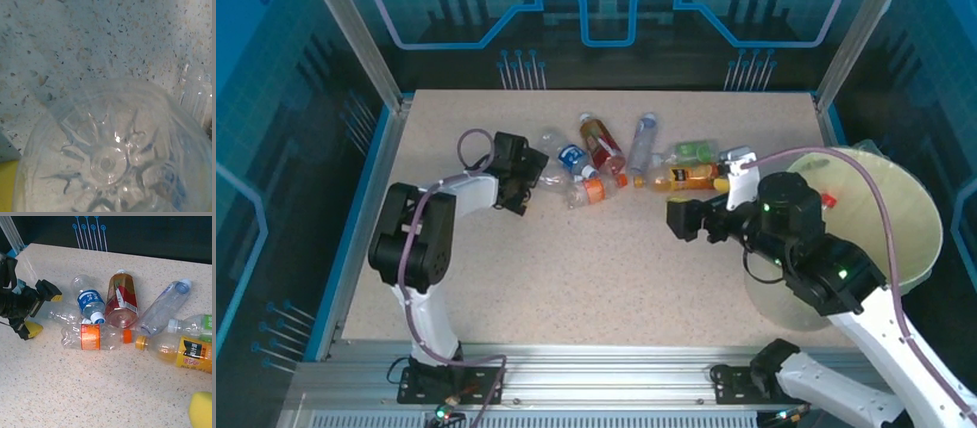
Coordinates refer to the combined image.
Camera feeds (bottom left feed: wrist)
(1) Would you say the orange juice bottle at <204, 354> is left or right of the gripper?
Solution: right
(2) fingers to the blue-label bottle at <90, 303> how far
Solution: approx. 426 millimeters
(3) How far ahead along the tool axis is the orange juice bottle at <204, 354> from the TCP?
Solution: approx. 240 millimeters
